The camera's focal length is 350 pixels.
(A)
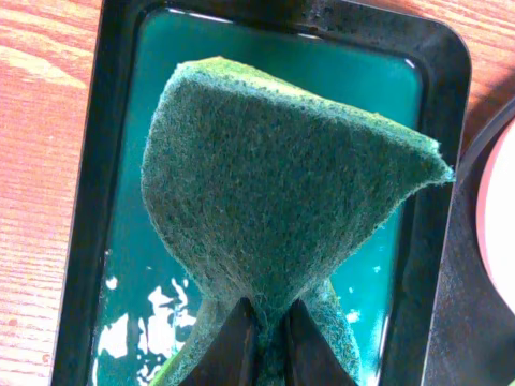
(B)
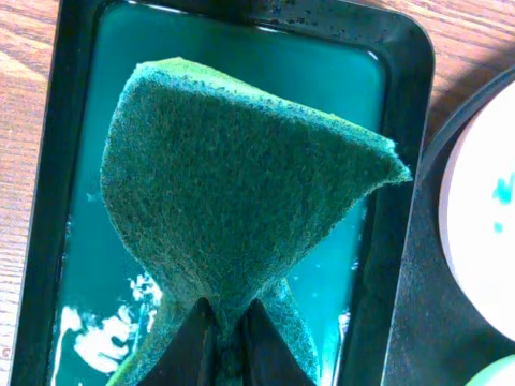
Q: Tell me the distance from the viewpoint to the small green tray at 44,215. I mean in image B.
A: ~16.1 cm
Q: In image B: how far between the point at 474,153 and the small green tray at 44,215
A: ~25.1 cm
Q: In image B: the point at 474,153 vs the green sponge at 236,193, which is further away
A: the point at 474,153
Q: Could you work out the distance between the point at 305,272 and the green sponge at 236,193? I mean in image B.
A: ~14.6 cm
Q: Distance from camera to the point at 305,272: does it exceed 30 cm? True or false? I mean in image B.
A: false
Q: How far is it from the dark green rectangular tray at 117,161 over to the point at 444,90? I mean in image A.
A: ~18.9 cm
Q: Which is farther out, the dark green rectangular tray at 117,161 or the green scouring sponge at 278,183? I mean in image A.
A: the dark green rectangular tray
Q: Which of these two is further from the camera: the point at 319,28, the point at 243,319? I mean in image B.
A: the point at 319,28
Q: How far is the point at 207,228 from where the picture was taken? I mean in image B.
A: ~8.7 cm
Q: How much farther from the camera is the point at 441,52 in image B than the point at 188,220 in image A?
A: 14.3 cm
